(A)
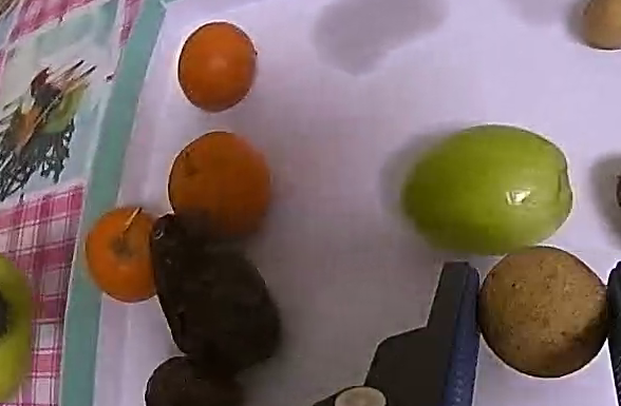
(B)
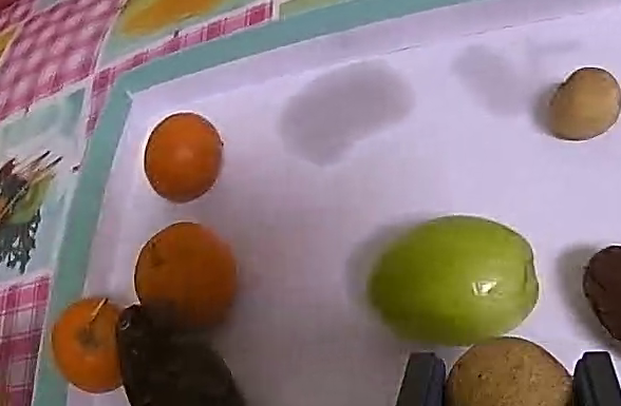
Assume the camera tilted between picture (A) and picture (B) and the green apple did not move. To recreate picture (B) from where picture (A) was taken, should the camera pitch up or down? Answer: Up.
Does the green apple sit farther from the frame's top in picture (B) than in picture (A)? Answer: Yes.
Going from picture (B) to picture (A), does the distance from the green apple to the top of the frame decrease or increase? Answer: Decrease.
